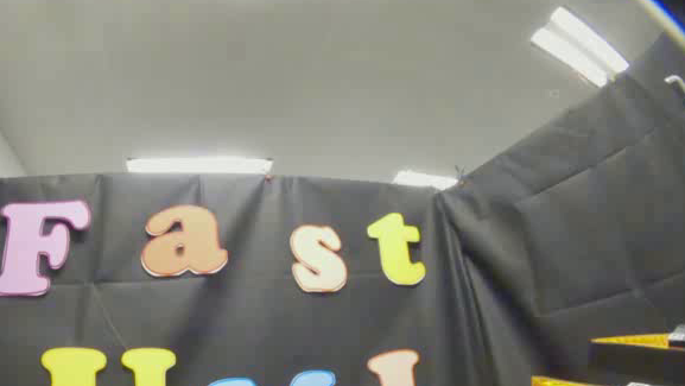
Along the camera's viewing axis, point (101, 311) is 85.5 cm out.
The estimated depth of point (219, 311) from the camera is 99.6 cm.
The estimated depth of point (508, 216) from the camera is 137.4 cm.
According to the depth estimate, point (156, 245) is 105.4 cm from the camera.
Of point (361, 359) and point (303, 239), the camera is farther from point (303, 239).
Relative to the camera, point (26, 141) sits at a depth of 235.1 cm.
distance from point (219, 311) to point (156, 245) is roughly 31.3 cm
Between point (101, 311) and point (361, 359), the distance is 80.7 cm.
